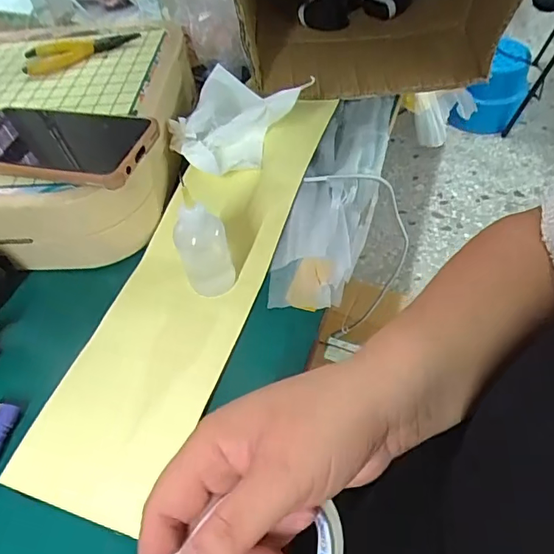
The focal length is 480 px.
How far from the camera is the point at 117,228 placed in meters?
0.387

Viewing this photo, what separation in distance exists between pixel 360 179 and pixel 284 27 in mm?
281

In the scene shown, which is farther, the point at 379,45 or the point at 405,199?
the point at 405,199

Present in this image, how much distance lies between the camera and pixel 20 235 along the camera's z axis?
1.243 feet

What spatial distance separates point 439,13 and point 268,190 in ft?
1.284

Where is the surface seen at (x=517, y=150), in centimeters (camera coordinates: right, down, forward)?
(78.0, -41.0, 155.8)

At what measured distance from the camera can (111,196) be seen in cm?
36.1

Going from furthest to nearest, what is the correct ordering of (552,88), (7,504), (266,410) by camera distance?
(552,88), (7,504), (266,410)

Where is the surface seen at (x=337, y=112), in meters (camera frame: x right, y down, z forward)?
(0.064, -0.173, 0.507)

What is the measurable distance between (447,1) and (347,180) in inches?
14.57

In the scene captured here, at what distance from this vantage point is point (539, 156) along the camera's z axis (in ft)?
5.019

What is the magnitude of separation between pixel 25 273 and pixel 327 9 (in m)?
0.522

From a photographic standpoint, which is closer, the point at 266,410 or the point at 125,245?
the point at 266,410

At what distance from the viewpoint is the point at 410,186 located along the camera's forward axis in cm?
150.4

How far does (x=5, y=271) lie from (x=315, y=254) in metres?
0.256

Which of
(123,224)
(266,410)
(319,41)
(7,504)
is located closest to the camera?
(266,410)

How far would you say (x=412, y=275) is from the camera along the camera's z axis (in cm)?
129.7

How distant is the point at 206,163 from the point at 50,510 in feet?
0.970

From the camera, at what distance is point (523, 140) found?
158.7 centimetres

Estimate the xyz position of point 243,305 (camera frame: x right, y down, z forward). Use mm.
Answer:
(-26, 23, 375)

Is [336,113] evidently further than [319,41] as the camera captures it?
No

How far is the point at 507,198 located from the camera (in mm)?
1437

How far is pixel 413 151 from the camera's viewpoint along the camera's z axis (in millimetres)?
1585
